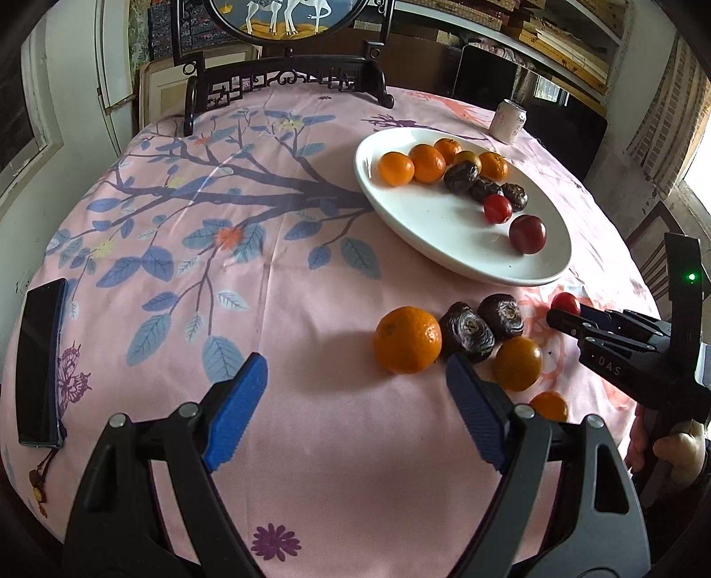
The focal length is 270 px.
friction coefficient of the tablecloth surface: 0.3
distance camera the pink tablecloth near (276, 285)
Report lengths in metres.
Approximately 0.188 m.
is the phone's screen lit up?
No, it's dark.
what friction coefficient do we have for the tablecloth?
The tablecloth's friction coefficient is 0.3.
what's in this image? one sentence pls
A gripper with blue pads reaches over a table with a pink leaf-and-branch print cloth, with fruit on and beside a white plate, a phone on the left, and a hand holding a black gripper device on the right.
